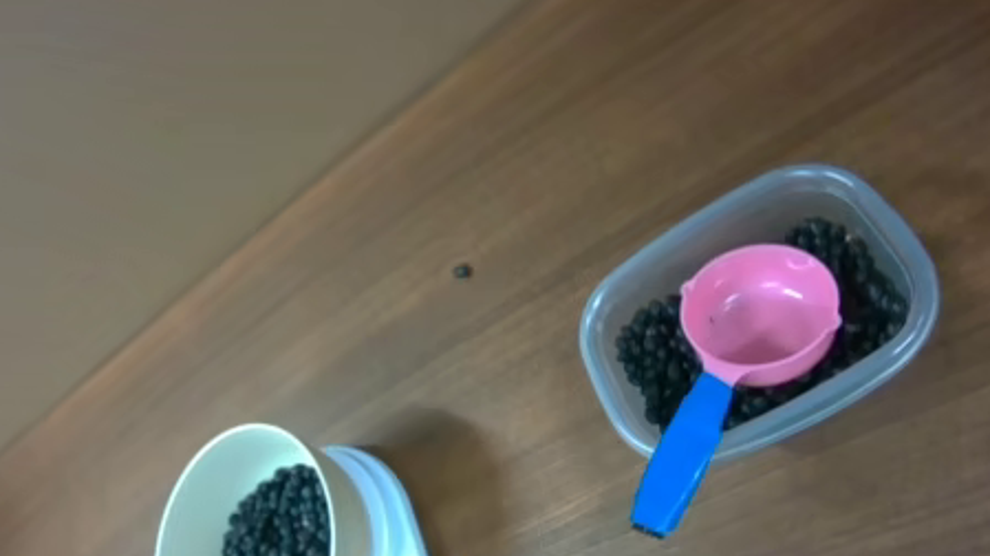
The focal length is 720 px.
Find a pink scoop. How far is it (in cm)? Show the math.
Location: (759, 314)
Edges: (682, 315), (838, 315)
Apparent span = 838 - 682 = 156 px
Physical span ≈ 7.3 cm
Depth = focal length · physical span / apparent span = 720 · 7.3 / 156 = 33.7 cm
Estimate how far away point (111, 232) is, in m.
0.642
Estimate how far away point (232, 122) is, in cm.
58.6
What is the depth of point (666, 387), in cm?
39.7
